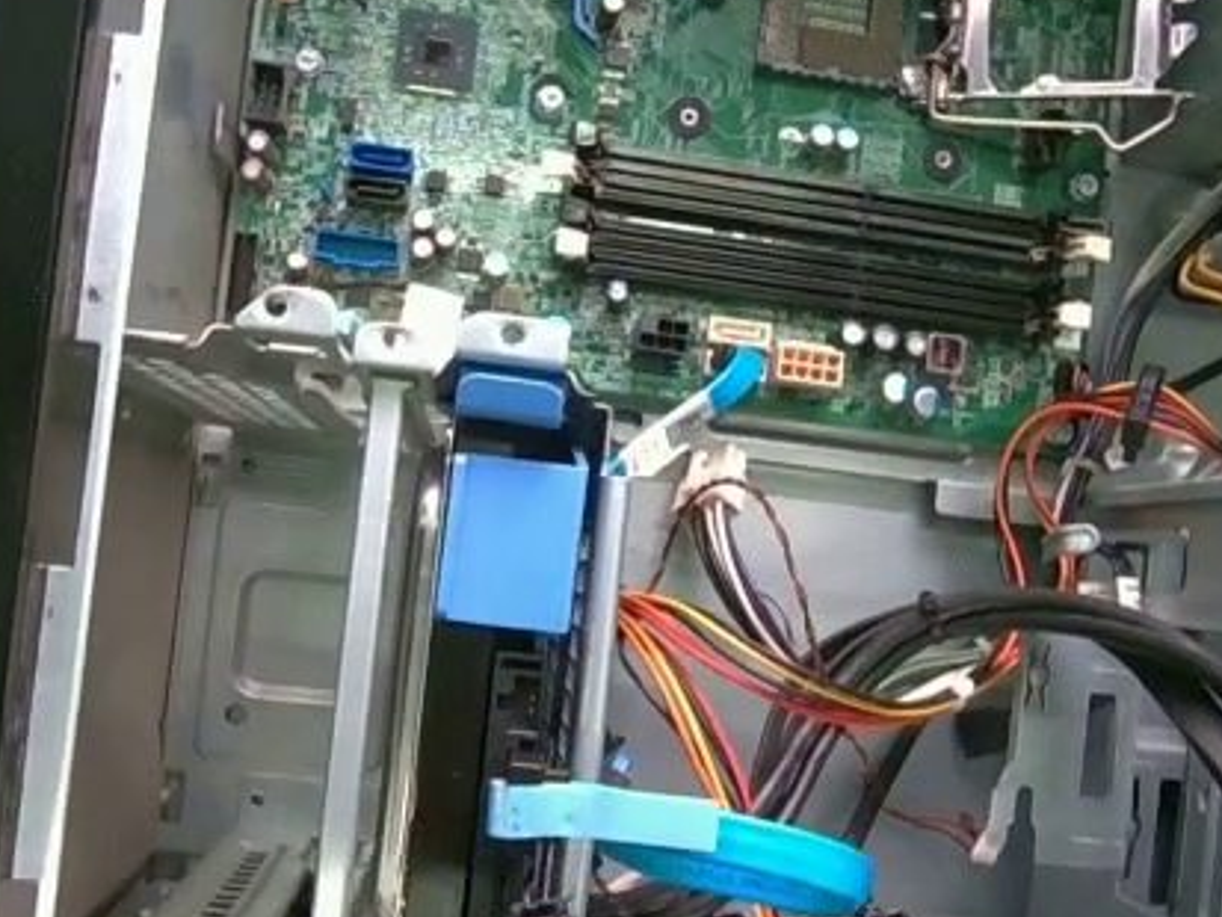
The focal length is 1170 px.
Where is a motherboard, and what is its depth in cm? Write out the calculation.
Pixel: (581, 72)
Endpoints: (256, 45), (1097, 139)
Apparent size = sqrt((1097 - 256)^2 + (139 - 45)^2) = 846 px
Actual size: about 24.1 cm
Distance = focal length * actual size / apparent size = 1170 * 24.1 / 846 = 33.3 cm
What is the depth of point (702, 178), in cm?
32.4
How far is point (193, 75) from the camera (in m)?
0.273
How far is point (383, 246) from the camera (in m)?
0.317
